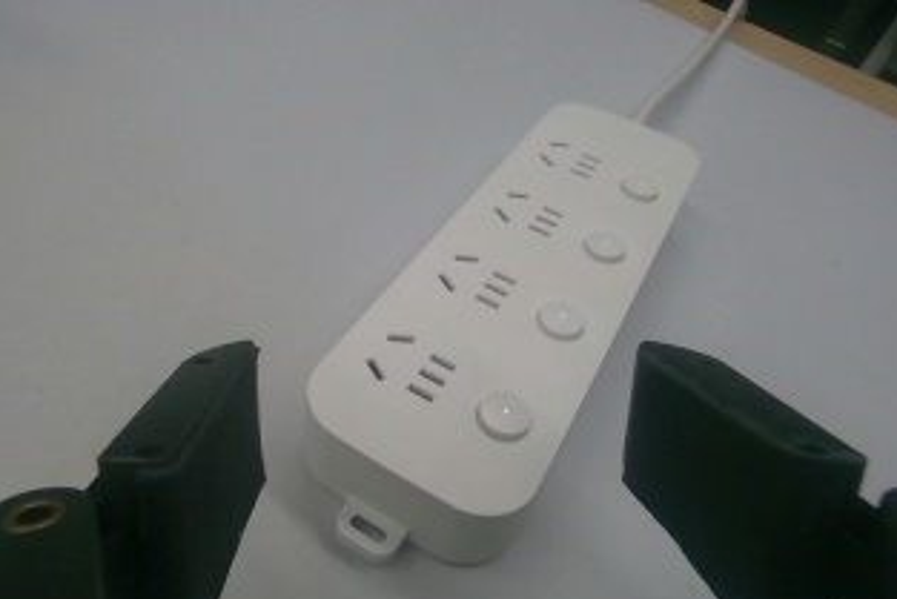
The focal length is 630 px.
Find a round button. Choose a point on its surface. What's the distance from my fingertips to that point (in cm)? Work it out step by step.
Where the fingertips would meet: pixel (423, 380), depth ≈ 11.2 cm
Round button: pixel (502, 417), depth ≈ 16.6 cm
Ahead = object depth - fingertip depth = 16.6 - 11.2 = 5.4 cm
Right of the fingertips ≈ 2.5 cm
Down from the fingertips ≈ 1.3 cm
Distance = √(ahead² + right² + down²) = √(5.4² + 2.5² + 1.3²) = 6.1 cm
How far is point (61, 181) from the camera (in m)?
0.256
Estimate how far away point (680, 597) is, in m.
0.173
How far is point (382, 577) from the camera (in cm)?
16.9
